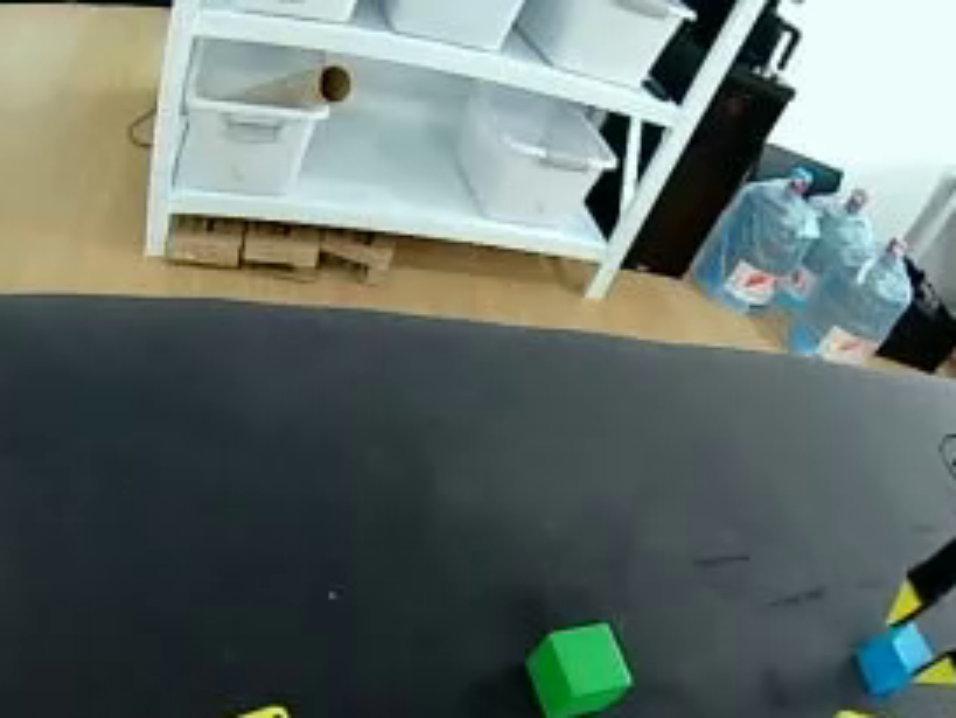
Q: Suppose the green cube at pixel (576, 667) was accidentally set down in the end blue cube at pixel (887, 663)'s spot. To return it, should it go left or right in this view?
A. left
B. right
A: A.
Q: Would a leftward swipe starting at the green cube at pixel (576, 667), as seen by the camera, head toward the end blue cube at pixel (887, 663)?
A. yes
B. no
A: B.
